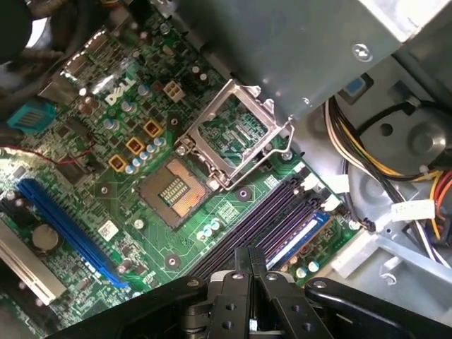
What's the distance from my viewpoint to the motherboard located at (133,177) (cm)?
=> around 21.3 cm
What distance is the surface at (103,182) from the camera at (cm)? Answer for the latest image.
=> around 21.3 cm
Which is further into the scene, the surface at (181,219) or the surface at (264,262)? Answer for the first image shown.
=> the surface at (181,219)
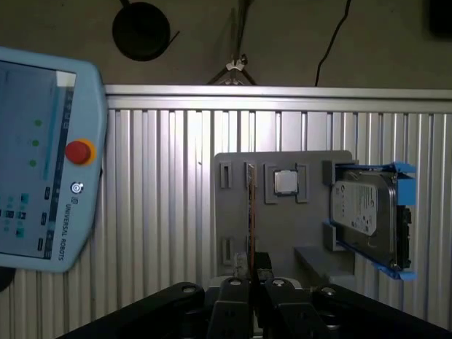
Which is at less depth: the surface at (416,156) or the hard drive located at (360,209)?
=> the hard drive located at (360,209)
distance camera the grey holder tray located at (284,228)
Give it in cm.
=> around 42.8 cm
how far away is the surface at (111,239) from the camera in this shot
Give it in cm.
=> around 42.4 cm
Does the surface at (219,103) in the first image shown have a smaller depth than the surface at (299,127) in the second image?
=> yep
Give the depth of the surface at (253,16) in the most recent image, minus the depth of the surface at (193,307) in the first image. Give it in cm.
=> 112.3 cm
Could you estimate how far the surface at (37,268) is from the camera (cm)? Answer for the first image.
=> around 20.8 cm
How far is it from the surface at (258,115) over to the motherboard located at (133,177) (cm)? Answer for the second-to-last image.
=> around 10.5 cm
